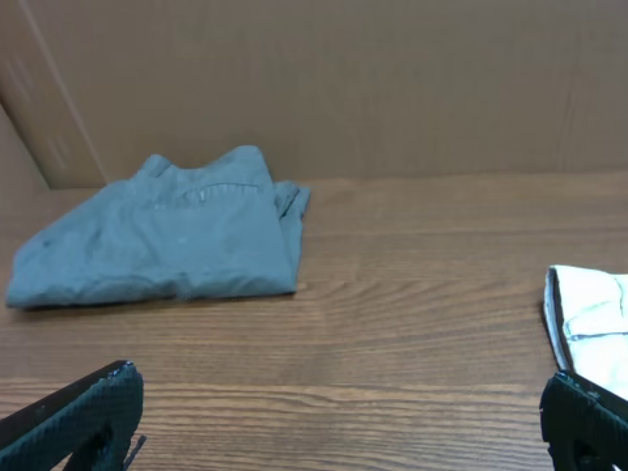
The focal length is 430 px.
Query: How far forward until the jaws are level with the fabric @ <182, 233>?
A. 68 cm B. 16 cm C. 33 cm
Result: C.
Query: Right or left: which way to slide the gripper toward the fabric @ <182, 233>?
A. right B. left
Result: B.
